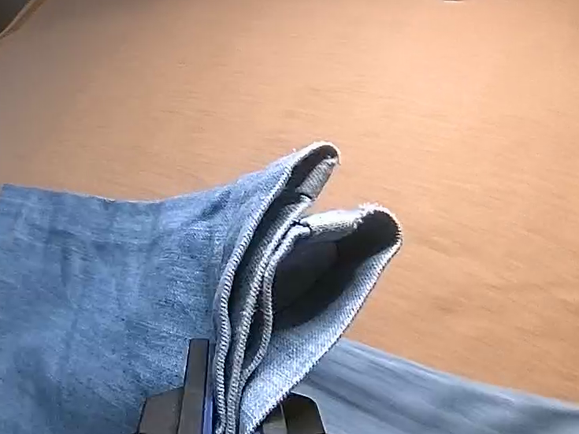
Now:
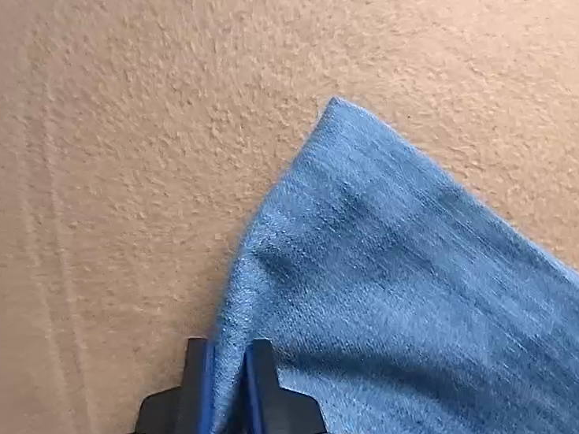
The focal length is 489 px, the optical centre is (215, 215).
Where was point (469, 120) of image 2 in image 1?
hidden
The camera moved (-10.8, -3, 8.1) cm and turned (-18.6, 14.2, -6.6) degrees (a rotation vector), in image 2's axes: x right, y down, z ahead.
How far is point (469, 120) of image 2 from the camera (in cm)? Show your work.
Match in image 1: hidden, so can't triangulate
Depth by eye ~ 15.1 cm
